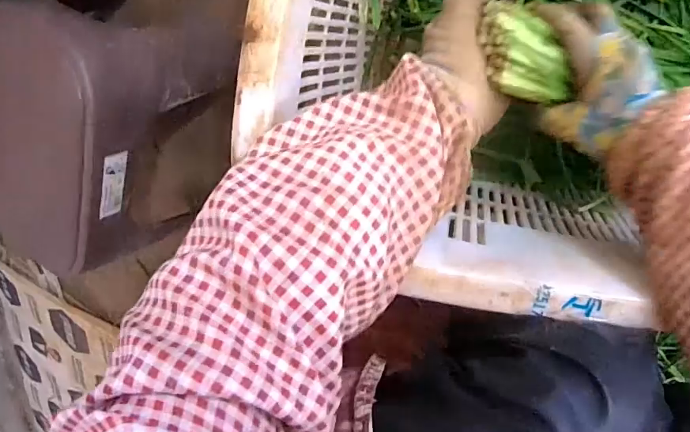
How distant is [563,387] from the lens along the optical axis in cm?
22.1

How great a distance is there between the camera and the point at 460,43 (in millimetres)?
295

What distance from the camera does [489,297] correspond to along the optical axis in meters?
0.292

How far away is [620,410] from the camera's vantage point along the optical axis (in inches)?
8.03

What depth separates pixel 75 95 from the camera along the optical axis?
40.3cm

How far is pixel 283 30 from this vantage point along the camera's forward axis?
274mm

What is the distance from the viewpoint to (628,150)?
0.895 ft

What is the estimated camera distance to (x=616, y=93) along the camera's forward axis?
0.278 m
